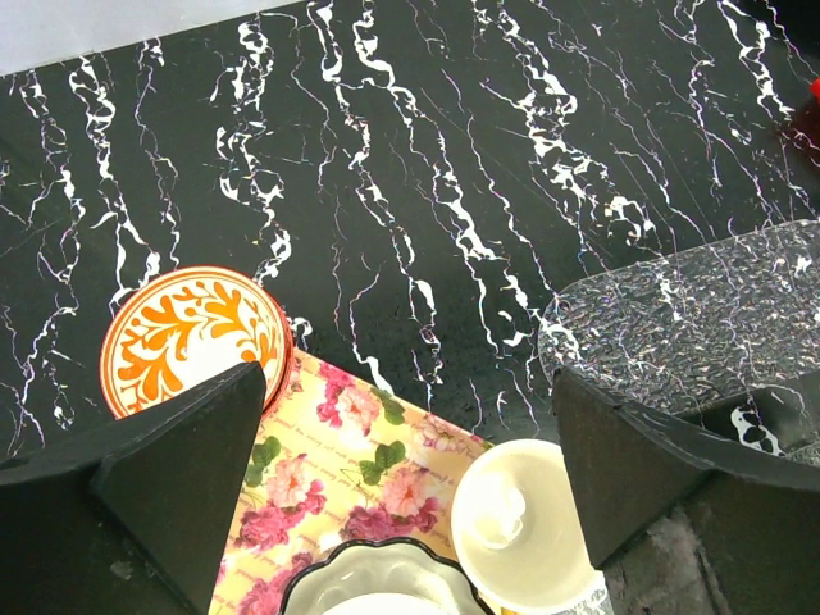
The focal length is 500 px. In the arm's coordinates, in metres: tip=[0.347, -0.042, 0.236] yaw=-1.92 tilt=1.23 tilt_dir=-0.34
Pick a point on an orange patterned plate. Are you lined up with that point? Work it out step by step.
Orange patterned plate: pixel (200, 320)
Going straight down, the gripper lands at: (413, 449)
Gap right in the picture ~ -0.151 m
Gap up in the picture ~ 0.082 m
Picture right, in the arm's axes = (cos(yaw), sin(yaw)) = (cos(-1.92), sin(-1.92)) = (-0.342, -0.940)
Picture up, in the arm's axes = (-sin(yaw), cos(yaw)) = (0.940, -0.342)
Move = gap right * picture right + gap up * picture up = -0.151 * (-0.342, -0.940) + 0.082 * (0.940, -0.342) = (0.129, 0.114) m
New position = tip + move = (0.347, -0.042) + (0.129, 0.114) = (0.476, 0.072) m
Length of the move = sqrt(0.129**2 + 0.114**2) = 0.172 m
Lined up (within 0.02 m)? 0.172 >= 0.02, so no
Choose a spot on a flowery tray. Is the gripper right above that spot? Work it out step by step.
Flowery tray: pixel (351, 461)
Going straight down, the gripper lands at: (413, 449)
Gap right in the picture ~ -0.044 m
Gap up in the picture ~ -0.008 m
Picture right, in the arm's axes = (cos(yaw), sin(yaw)) = (cos(-1.92), sin(-1.92)) = (-0.342, -0.940)
Picture up, in the arm's axes = (-sin(yaw), cos(yaw)) = (0.940, -0.342)
Move = gap right * picture right + gap up * picture up = -0.044 * (-0.342, -0.940) + (-0.008) * (0.940, -0.342) = (0.008, 0.044) m
New position = tip + move = (0.347, -0.042) + (0.008, 0.044) = (0.355, 0.002) m
Length of the move = sqrt(0.008**2 + 0.044**2) = 0.045 m
Lined up (within 0.02 m)? 0.045 >= 0.02, so no
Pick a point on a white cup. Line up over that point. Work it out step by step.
White cup: pixel (519, 545)
Going straight down, the gripper lands at: (413, 449)
Gap right in the picture ~ 0.062 m
Gap up in the picture ~ -0.057 m
Picture right, in the arm's axes = (cos(yaw), sin(yaw)) = (cos(-1.92), sin(-1.92)) = (-0.342, -0.940)
Picture up, in the arm's axes = (-sin(yaw), cos(yaw)) = (0.940, -0.342)
Move = gap right * picture right + gap up * picture up = 0.062 * (-0.342, -0.940) + (-0.057) * (0.940, -0.342) = (-0.075, -0.039) m
New position = tip + move = (0.347, -0.042) + (-0.075, -0.039) = (0.272, -0.081) m
Length of the move = sqrt((-0.075)**2 + (-0.039)**2) = 0.085 m
Lined up already (within 0.02 m)? 0.085 >= 0.02, so no
